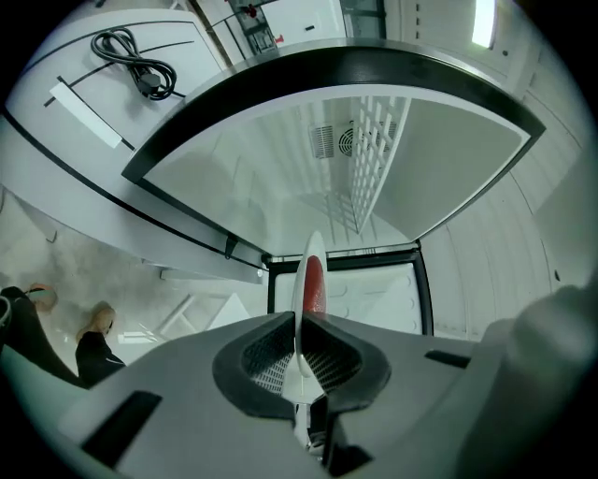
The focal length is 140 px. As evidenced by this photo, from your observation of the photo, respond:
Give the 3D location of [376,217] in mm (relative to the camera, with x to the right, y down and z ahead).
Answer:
(226, -68, 381)

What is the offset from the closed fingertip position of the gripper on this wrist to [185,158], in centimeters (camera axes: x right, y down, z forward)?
(-15.1, -15.8, 2.7)

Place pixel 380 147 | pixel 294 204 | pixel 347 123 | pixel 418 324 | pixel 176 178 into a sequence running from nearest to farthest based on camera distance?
pixel 176 178 → pixel 380 147 → pixel 347 123 → pixel 418 324 → pixel 294 204

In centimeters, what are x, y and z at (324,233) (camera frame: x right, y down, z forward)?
(7.5, -2.2, 40.3)

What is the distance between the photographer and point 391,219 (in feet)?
1.21

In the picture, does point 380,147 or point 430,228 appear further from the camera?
point 430,228

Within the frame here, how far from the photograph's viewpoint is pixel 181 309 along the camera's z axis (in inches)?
28.17

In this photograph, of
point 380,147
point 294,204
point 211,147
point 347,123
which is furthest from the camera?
point 294,204

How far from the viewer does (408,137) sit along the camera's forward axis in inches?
9.04

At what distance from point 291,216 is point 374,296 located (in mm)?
329

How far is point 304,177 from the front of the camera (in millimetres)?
392

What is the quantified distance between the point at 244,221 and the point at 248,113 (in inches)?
9.15

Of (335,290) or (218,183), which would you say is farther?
(335,290)

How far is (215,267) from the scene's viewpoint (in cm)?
26.4

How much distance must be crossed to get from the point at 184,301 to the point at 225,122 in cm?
112.2

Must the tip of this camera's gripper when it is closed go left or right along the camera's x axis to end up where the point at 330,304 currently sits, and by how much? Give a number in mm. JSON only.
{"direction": "right", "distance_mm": 73}

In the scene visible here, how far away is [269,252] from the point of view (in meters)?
0.39

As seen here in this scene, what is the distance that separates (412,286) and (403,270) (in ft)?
0.17

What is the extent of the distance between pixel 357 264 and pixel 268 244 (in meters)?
0.24

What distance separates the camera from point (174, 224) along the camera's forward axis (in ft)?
0.58

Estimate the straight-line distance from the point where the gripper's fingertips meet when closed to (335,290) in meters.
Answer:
0.27

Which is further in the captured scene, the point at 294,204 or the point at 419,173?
the point at 294,204

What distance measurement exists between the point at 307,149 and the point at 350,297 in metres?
0.38

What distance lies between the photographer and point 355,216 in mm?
381

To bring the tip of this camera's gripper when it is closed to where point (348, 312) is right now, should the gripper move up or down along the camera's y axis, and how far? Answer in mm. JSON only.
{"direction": "down", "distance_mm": 126}

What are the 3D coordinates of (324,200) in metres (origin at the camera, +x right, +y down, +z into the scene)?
(0.082, -0.126, 0.431)

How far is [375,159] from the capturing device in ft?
0.58
